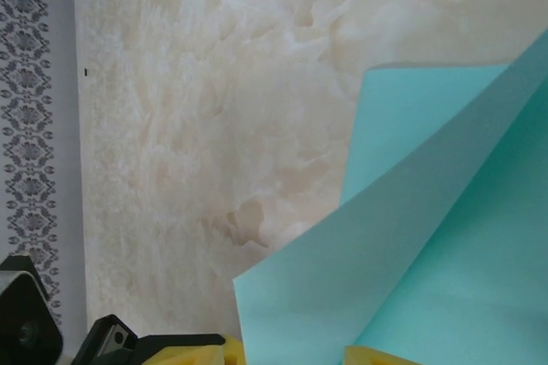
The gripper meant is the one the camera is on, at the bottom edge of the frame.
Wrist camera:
how much distance between gripper fingers and the paper at (x=310, y=299)
roughly 1.2 in
